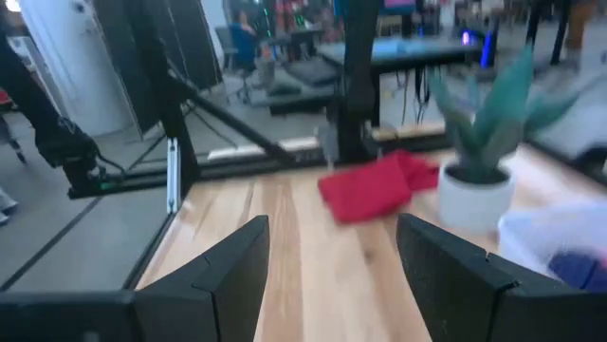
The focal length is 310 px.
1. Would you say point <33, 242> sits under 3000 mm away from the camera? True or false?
true
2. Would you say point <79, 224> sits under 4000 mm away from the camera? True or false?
true
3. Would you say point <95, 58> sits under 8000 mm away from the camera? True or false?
true
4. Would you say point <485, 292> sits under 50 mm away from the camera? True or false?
false
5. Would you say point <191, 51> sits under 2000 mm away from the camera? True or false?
false
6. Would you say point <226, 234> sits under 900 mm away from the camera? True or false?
true
